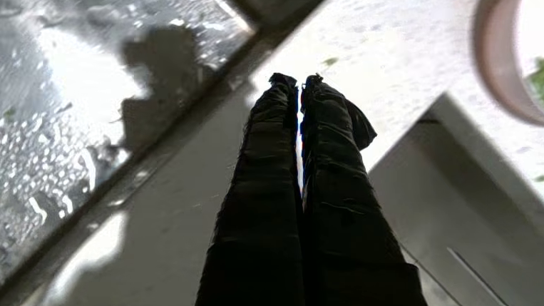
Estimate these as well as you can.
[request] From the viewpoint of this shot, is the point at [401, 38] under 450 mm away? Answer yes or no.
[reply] Yes
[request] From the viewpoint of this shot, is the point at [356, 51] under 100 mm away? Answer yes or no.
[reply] No
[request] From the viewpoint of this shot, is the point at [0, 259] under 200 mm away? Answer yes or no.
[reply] No
